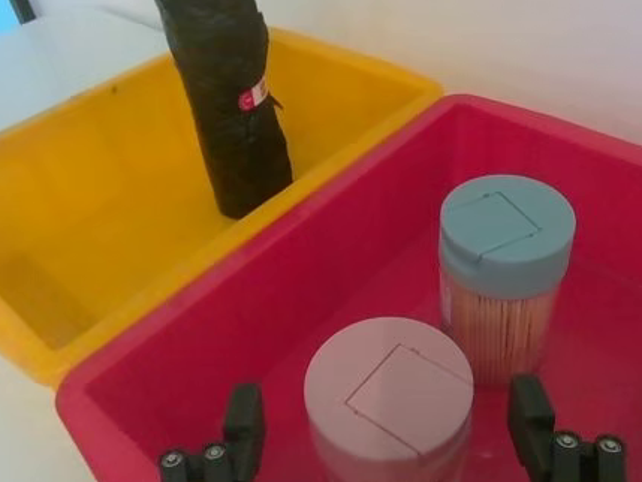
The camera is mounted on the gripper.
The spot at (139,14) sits sixty-three centimetres from the camera.
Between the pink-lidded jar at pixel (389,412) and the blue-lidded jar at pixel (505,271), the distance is seven centimetres.
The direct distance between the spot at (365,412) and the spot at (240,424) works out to four centimetres.
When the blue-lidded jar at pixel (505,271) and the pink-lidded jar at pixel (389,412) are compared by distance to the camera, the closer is the pink-lidded jar.
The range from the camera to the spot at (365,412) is seventeen centimetres.
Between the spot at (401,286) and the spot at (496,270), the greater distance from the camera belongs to the spot at (401,286).
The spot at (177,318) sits twenty-two centimetres from the camera.
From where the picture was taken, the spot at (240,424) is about fifteen centimetres away.
